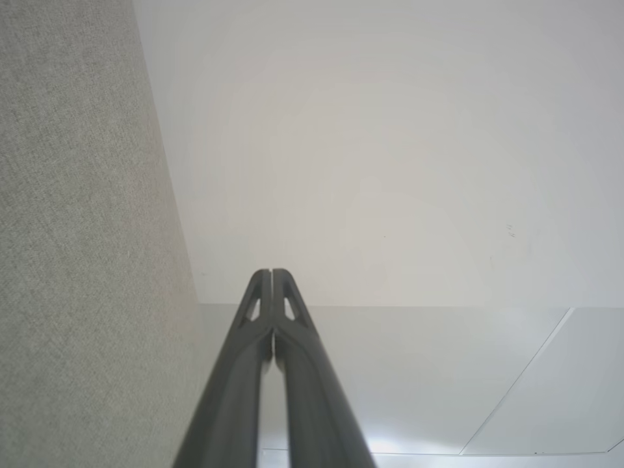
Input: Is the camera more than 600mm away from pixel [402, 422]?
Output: yes
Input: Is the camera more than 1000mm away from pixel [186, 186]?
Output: no
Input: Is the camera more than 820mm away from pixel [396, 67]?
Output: no
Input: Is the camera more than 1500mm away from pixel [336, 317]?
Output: no
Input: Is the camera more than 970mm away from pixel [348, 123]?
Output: no
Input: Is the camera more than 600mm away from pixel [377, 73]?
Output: no
